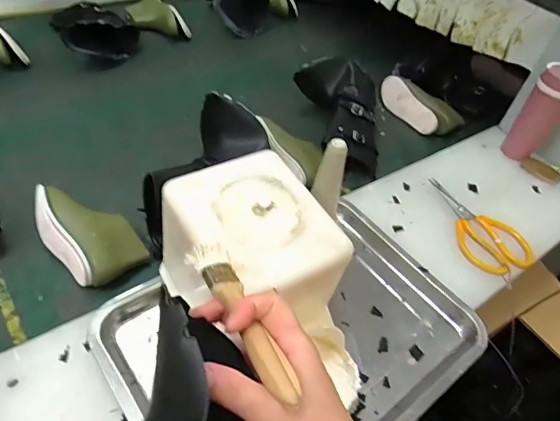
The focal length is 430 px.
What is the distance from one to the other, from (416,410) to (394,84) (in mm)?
710

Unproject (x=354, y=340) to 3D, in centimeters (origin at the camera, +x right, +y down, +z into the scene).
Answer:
(8.8, 15.2, 50.2)

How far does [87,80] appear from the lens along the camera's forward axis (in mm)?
948

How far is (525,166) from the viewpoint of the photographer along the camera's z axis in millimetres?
806

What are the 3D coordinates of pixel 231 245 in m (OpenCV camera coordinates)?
(-0.042, 0.030, 0.369)

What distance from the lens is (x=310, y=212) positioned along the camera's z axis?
401mm

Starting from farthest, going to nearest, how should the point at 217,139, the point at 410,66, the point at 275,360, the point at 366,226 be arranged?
the point at 410,66
the point at 217,139
the point at 366,226
the point at 275,360

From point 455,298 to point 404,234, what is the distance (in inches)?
4.83

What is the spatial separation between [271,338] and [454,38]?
2.841 feet

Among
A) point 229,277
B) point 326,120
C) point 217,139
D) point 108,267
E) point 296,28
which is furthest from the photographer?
point 296,28

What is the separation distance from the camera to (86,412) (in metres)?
0.419

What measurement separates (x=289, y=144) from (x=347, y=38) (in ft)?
1.855

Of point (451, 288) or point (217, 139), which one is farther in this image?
point (217, 139)

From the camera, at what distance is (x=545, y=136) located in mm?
788

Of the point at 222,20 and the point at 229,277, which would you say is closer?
the point at 229,277

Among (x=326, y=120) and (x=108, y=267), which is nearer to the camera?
(x=108, y=267)

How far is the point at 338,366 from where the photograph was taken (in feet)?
1.408

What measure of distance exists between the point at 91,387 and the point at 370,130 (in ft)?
1.993

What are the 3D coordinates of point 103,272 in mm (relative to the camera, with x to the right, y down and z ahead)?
(-223, 79, 543)

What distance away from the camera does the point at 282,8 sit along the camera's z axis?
1181 mm

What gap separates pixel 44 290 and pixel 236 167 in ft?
1.086

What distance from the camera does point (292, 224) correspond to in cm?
38.9

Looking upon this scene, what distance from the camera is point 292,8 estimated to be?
1195 mm
